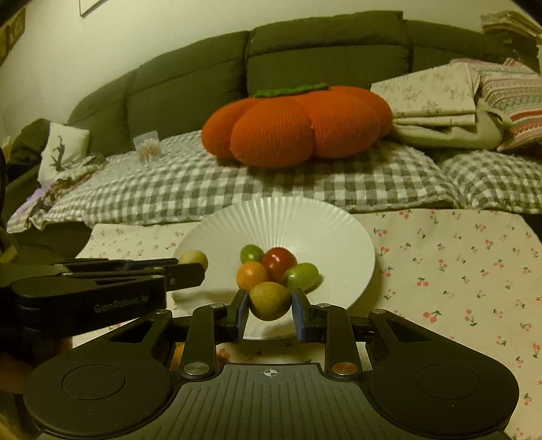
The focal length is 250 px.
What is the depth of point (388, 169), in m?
0.35
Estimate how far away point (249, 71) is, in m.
0.77
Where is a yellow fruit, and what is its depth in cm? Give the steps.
Position in the image: (270, 300)
Edges: (270, 281), (270, 320)
Size in the image = 320 - 281 = 39 px
Actual size ≈ 2.1 cm
Distance = focal length × actual size / size in the image = 250 × 2.1 / 39 = 13.5 cm
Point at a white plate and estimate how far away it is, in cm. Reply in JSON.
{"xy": [322, 236], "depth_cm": 28.5}
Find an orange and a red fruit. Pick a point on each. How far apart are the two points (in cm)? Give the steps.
Orange: at (251, 274), depth ≈ 23.4 cm
Red fruit: at (277, 260), depth ≈ 24.4 cm
Difference in the image plane ≈ 2.8 cm
Depth difference = 24.4 - 23.4 = 1.0 cm
Distance = √(difference in the image plane² + depth difference²) = √(2.8² + 1.0²) = 3.0 cm
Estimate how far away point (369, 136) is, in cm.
33.1
